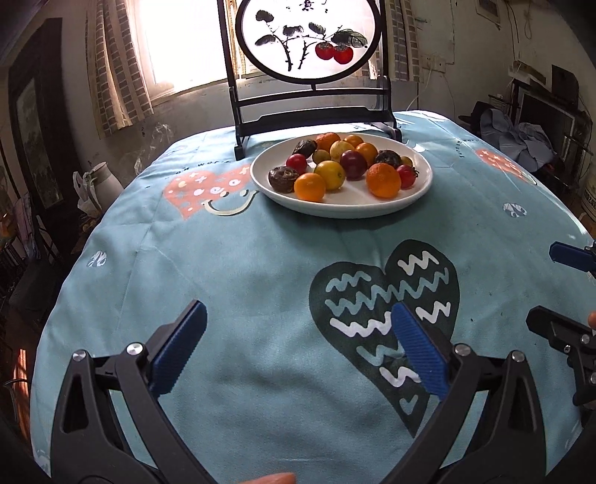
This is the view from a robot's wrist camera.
more remote of the point at (463, 232) and the point at (354, 191): the point at (354, 191)
farthest of the point at (418, 333) and the point at (223, 336): the point at (223, 336)
nearest to cam (the point at (248, 339)|the point at (430, 206)): the point at (248, 339)
the point at (132, 116) distance from lens: 30 inches
the point at (132, 116)–the point at (430, 206) distance: 48 inches
est. distance the point at (418, 333) to the point at (248, 339): 5 inches
